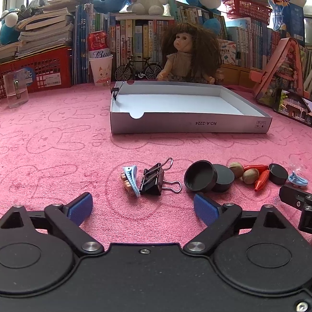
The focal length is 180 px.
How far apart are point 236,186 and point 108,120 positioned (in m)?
0.230

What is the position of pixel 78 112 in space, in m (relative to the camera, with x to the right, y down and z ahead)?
(-0.156, -0.087, 0.329)

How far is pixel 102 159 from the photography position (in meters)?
0.211

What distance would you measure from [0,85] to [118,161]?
64.8 cm

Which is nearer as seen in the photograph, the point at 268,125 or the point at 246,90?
the point at 268,125

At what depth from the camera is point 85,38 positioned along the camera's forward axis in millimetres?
460

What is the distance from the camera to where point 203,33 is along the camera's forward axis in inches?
16.57

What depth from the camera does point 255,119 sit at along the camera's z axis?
11.12 inches

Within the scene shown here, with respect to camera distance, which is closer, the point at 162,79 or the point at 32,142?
the point at 32,142

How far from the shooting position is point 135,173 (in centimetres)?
18.0

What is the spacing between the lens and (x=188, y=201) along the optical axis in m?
0.167

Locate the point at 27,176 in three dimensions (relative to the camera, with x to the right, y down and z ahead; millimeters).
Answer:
(-152, 26, 172)

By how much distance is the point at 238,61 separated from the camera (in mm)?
571

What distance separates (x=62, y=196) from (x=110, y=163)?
2.73 inches

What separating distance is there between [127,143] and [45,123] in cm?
17.6

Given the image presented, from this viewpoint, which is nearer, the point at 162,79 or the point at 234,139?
the point at 234,139

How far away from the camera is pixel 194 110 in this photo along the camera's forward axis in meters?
0.362

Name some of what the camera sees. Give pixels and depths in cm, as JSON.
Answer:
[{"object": "white cardboard tray", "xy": [190, 123], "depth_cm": 26.8}, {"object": "blue hair clip", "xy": [130, 181], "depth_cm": 16.4}, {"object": "black binder clip", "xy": [154, 180], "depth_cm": 16.8}, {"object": "doll", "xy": [188, 59], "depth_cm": 48.4}, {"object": "red basket", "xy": [31, 70], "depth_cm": 46.2}, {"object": "open black lid", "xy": [200, 176], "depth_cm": 17.5}]
